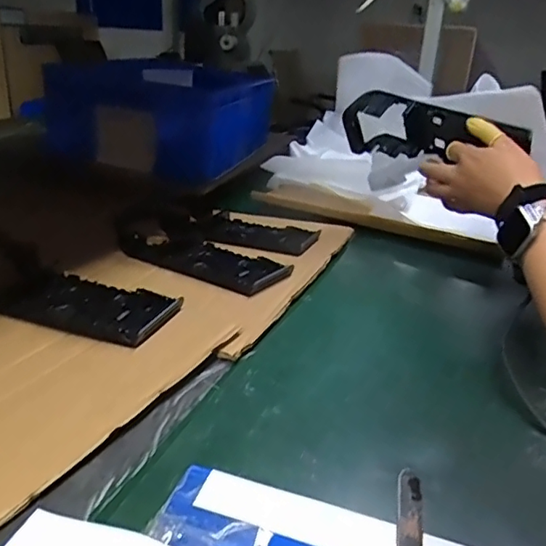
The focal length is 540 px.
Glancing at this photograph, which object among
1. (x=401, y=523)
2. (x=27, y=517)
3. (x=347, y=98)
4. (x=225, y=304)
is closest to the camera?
(x=401, y=523)

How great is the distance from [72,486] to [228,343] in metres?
0.174

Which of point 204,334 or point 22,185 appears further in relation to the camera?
point 22,185

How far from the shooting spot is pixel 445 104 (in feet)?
1.989

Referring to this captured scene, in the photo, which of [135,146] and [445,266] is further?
[135,146]

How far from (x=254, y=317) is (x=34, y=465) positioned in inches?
9.13

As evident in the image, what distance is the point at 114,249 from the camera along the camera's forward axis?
652 millimetres

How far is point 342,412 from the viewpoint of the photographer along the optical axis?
41.3 centimetres

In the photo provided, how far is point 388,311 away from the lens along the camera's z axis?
60.7cm

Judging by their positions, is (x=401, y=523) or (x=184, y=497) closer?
(x=401, y=523)

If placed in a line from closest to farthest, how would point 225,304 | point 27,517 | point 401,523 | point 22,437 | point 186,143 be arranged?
point 401,523 < point 27,517 < point 22,437 < point 225,304 < point 186,143

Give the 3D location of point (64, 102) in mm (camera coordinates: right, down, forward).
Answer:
(-345, -283, 898)

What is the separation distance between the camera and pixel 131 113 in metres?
0.860

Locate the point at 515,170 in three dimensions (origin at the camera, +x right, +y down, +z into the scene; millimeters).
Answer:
(237, -100, 529)

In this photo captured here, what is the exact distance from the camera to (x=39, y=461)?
32.1 cm

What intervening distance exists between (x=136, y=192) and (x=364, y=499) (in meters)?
0.558

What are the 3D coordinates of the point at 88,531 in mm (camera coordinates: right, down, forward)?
(-97, 136, 285)

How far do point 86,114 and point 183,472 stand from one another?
2.387 feet

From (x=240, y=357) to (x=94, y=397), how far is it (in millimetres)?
123

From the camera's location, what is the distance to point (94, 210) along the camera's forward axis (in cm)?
73.6

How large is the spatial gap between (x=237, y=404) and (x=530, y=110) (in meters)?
0.409

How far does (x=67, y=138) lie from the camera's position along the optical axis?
0.919 meters

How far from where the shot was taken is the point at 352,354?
0.502 m
